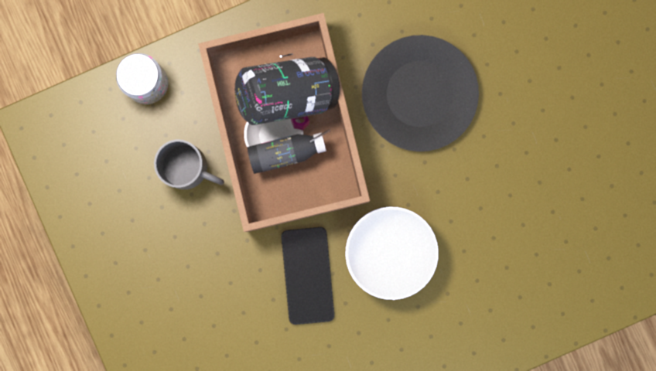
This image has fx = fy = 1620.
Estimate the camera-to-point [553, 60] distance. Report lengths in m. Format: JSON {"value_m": 2.62}
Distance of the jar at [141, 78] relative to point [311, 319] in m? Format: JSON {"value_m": 0.47}
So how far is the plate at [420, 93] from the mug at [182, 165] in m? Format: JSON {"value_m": 0.40}
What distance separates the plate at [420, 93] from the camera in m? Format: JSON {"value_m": 2.62}
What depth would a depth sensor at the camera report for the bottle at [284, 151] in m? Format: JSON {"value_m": 2.54}
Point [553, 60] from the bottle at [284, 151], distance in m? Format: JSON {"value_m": 0.47}
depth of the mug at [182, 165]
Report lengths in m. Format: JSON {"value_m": 2.61}
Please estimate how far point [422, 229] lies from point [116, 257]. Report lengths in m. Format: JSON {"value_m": 0.50}
